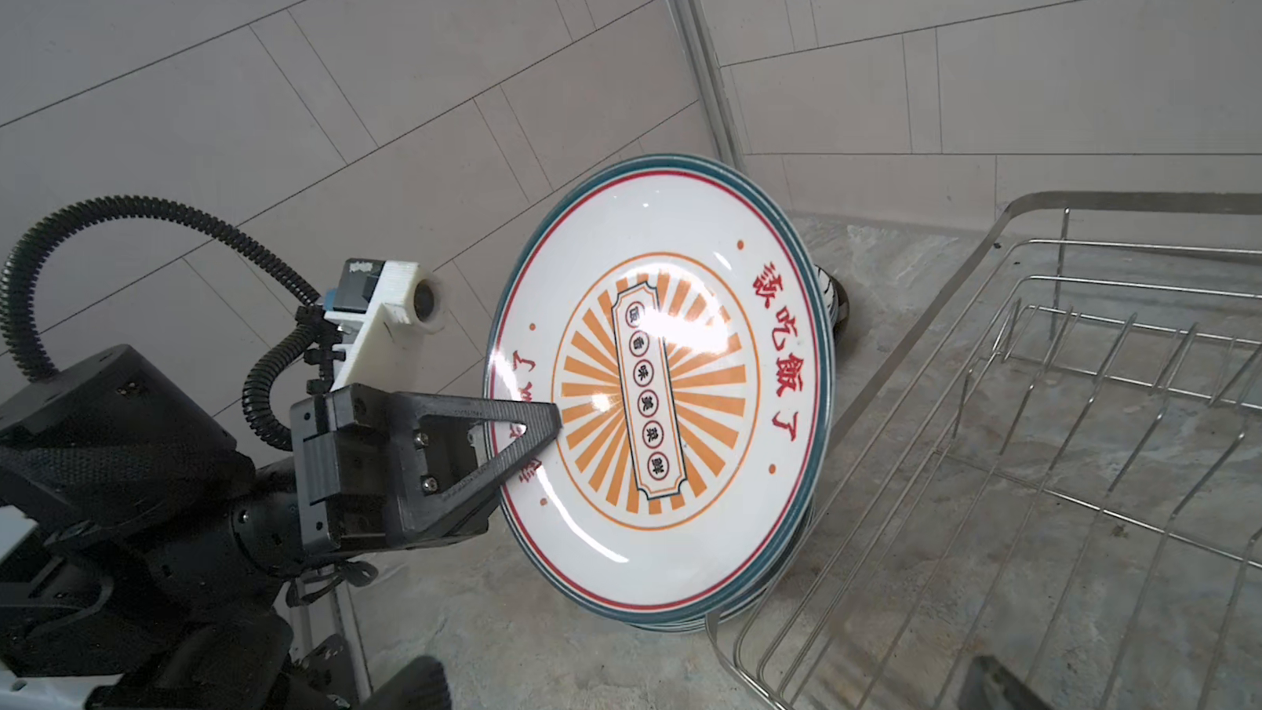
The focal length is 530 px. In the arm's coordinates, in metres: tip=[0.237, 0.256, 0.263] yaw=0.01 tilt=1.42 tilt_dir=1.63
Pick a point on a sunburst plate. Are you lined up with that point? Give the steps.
Sunburst plate: pixel (657, 402)
Where the gripper would land if lowered vertically: below the picture
Offset right in the picture ≈ -0.024 m
Offset up in the picture ≈ 0.132 m
Picture right, in the arm's axes = (cos(yaw), sin(yaw)) = (cos(0.01), sin(0.01)) = (1.000, 0.010)
Picture up, in the arm's axes = (-sin(yaw), cos(yaw)) = (-0.010, 1.000)
Move = offset right × picture right + offset up × picture up = -0.024 × (1.000, 0.010) + 0.132 × (-0.010, 1.000) = (-0.025, 0.132) m
New position = tip + move = (0.237, 0.256) + (-0.025, 0.132) = (0.212, 0.388) m
Distance to move = √((-0.025)² + 0.132²) = 0.134 m
Lined up (within 0.02 m)? 0.134 ≥ 0.02, so no
